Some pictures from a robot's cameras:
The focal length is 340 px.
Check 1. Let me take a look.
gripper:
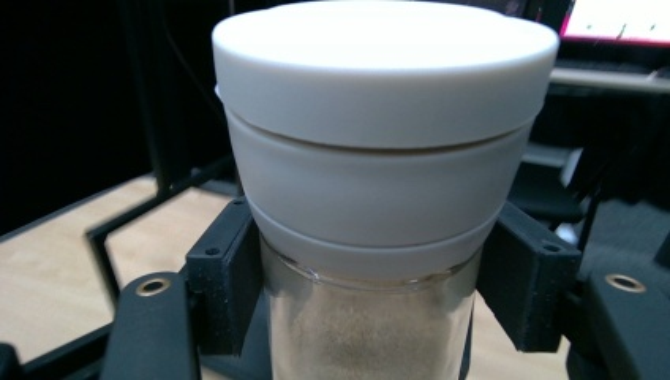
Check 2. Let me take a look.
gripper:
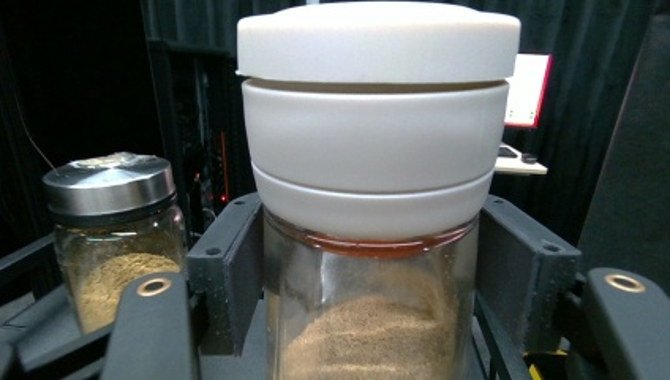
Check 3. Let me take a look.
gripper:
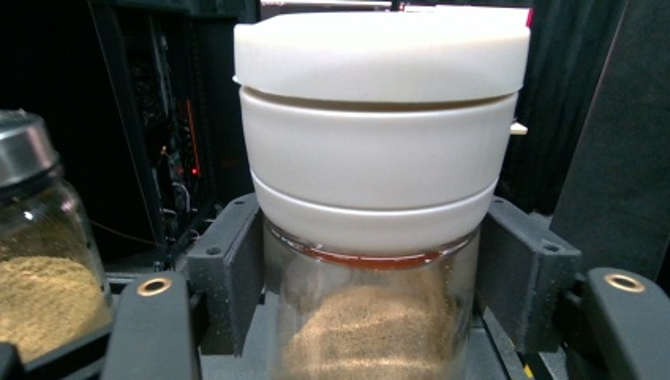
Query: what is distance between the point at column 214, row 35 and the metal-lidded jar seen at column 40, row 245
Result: 1.65 meters
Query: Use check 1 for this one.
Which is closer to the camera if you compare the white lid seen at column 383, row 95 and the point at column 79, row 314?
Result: The white lid seen at column 383, row 95
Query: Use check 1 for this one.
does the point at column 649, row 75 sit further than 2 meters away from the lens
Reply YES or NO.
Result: NO
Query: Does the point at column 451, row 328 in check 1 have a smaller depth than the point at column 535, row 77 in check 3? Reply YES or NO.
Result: YES
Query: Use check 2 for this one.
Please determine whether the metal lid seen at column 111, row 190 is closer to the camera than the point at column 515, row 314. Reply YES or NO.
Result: NO
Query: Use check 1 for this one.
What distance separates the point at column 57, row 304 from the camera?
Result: 0.31 meters
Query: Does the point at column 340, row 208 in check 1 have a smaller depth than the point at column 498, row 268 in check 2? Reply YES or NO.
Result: YES
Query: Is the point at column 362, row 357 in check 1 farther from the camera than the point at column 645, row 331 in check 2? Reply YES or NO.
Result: YES
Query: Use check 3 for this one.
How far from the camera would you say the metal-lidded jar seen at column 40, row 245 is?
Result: 0.14 meters
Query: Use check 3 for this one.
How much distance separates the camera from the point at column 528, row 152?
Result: 2.06 meters
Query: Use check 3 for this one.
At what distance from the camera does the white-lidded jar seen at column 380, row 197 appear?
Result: 0.06 meters
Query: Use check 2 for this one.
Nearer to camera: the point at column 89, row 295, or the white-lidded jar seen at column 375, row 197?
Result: The white-lidded jar seen at column 375, row 197
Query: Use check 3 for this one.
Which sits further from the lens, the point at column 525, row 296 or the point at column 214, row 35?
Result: The point at column 214, row 35
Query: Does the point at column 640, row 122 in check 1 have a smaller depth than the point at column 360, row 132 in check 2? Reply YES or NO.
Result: NO
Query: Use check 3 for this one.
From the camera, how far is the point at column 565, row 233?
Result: 1.14 meters
